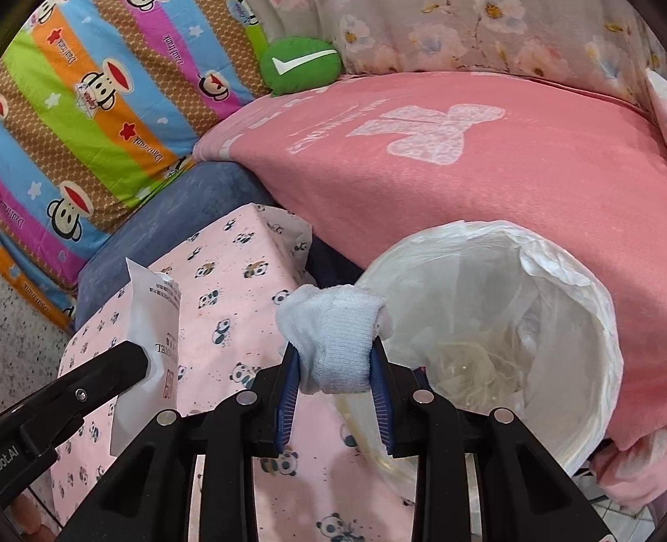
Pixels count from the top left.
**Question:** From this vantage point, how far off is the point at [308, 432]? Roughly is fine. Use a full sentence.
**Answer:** From the viewpoint of this photo, the point at [308, 432] is 19 cm away.

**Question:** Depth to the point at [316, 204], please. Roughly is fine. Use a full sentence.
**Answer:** The depth of the point at [316, 204] is 51 cm.

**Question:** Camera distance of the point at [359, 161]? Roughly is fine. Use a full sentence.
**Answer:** The image puts the point at [359, 161] at a depth of 37 cm.

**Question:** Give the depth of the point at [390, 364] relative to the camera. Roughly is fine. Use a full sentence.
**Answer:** The range from the camera to the point at [390, 364] is 10 cm.

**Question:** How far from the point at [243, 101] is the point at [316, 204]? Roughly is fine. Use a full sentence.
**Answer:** The distance of the point at [316, 204] from the point at [243, 101] is about 84 cm.

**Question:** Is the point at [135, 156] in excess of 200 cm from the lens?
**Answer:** No.

